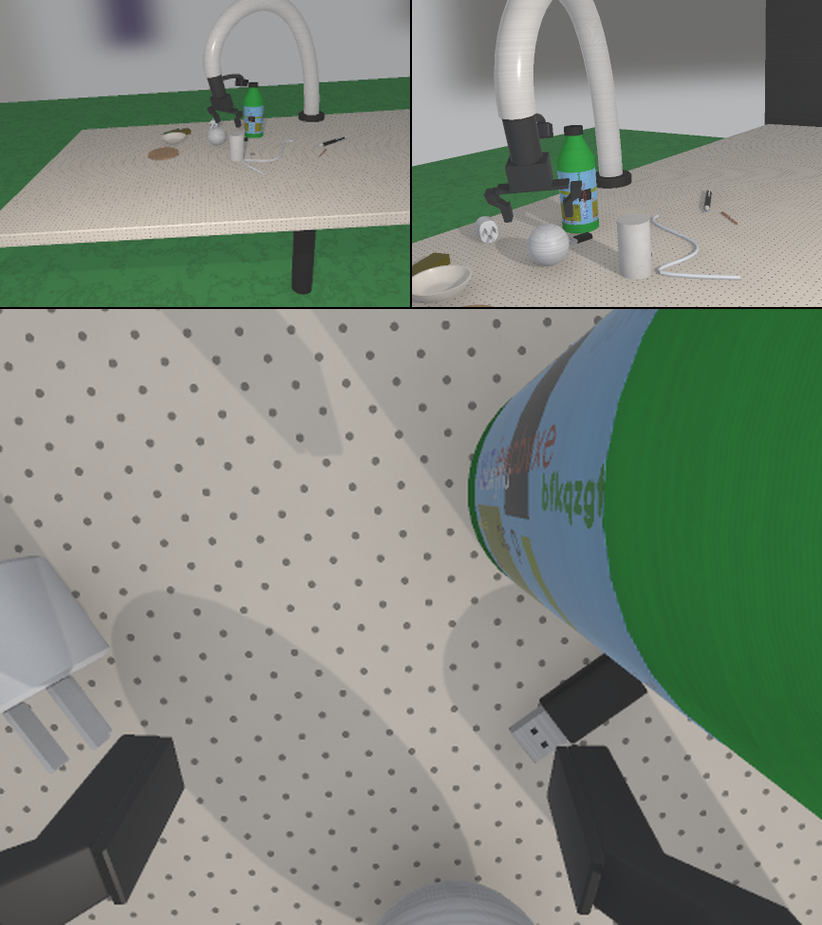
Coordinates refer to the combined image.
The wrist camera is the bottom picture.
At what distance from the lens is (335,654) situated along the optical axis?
0.16m

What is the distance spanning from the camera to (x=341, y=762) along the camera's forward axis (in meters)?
0.16

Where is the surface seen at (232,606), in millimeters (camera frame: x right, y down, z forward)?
(-50, -3, 152)

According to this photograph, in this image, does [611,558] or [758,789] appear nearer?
[611,558]

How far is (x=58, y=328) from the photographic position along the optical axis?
136 millimetres

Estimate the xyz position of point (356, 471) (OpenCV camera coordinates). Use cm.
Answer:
(-1.5, -3.9, 14.5)

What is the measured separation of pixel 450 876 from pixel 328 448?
0.14 meters

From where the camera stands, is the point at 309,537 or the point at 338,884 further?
the point at 338,884

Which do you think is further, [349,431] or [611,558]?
[349,431]

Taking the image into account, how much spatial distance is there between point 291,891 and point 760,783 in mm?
152

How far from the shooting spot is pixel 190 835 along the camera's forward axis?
0.551ft

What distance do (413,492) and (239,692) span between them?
0.251 ft

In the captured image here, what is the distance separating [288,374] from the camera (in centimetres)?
13.9

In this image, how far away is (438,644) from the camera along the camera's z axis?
156mm

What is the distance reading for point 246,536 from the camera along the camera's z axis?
5.82 inches

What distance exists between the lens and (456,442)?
144 mm

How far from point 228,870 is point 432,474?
13.7 cm
